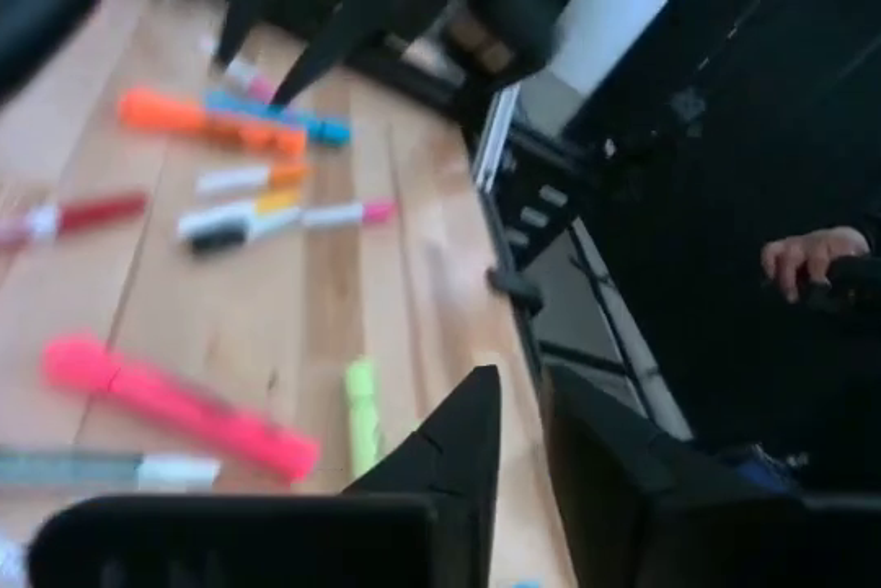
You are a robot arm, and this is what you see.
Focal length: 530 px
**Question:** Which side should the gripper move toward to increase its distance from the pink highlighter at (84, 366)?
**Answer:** Right.

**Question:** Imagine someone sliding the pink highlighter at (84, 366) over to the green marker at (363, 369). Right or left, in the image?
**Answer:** Right.

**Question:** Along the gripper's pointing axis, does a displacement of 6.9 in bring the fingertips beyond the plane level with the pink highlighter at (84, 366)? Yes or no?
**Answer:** Yes.

